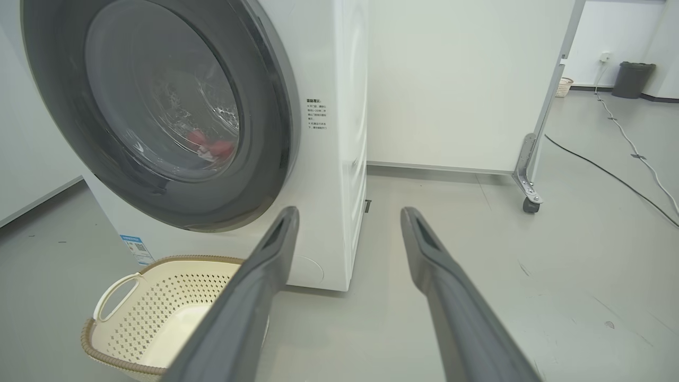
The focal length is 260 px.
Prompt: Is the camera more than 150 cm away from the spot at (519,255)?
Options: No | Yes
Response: No

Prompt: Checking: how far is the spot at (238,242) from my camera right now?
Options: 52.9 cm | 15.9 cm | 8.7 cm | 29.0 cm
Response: 52.9 cm

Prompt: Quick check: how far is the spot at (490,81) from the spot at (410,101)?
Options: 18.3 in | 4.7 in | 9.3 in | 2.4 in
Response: 9.3 in

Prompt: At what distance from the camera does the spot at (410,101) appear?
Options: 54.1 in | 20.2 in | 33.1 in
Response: 33.1 in

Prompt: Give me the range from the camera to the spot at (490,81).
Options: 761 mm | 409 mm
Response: 761 mm

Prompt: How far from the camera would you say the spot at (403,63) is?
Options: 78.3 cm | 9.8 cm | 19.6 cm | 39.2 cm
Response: 78.3 cm

